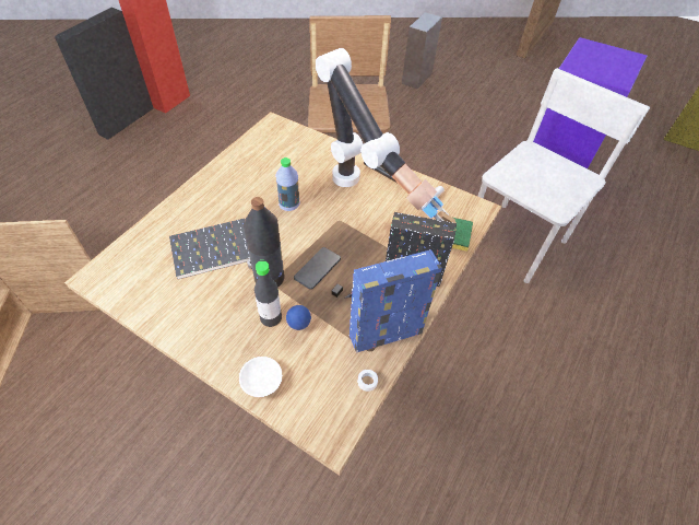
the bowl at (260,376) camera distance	1.21 m.
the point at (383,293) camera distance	1.08 m.
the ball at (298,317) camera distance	1.25 m.
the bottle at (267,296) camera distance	1.19 m.
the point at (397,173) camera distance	1.31 m.
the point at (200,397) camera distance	2.10 m.
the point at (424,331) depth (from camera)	1.31 m.
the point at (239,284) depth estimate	1.38 m.
